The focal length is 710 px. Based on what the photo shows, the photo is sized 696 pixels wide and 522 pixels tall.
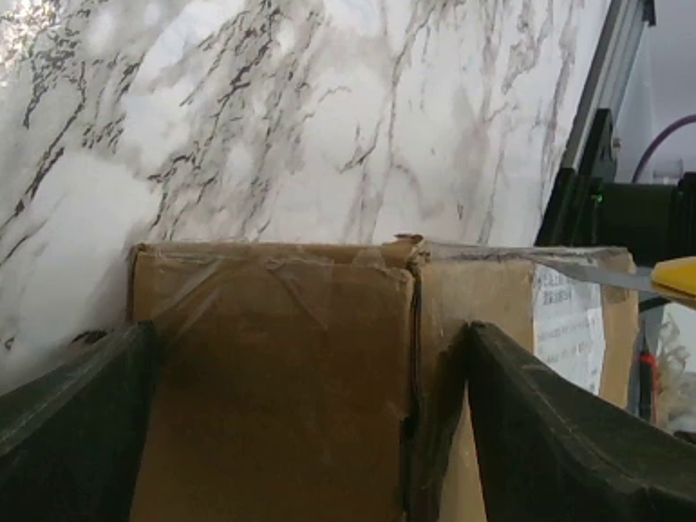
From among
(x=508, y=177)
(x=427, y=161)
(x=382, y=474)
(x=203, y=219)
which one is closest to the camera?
(x=382, y=474)

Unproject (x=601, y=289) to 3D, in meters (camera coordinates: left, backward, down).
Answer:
(-0.083, -0.233, 0.009)

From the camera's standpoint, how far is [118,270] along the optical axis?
155 mm

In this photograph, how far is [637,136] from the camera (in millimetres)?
730

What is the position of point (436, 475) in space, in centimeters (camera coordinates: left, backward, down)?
(-1.6, -13.2, 4.0)

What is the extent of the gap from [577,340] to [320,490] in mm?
112

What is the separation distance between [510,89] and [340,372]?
291mm

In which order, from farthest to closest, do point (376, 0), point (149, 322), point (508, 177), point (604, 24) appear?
point (604, 24), point (508, 177), point (376, 0), point (149, 322)

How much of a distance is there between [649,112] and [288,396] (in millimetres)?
782

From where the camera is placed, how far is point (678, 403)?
5.977 feet

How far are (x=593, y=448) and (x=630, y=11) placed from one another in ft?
2.20

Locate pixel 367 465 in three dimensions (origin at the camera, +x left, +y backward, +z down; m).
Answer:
(-0.003, -0.124, 0.036)

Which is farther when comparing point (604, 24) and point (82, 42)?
point (604, 24)

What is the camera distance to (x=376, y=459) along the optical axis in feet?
0.41

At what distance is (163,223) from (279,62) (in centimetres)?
6.3

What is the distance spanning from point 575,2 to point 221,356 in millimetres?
437

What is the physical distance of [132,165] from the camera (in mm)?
156

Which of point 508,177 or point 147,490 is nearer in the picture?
point 147,490

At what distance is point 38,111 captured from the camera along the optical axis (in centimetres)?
13.4

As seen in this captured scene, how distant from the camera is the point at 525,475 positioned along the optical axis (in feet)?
0.33

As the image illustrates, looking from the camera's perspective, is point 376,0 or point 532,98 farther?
point 532,98

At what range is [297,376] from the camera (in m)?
0.13

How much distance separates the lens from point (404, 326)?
0.403ft
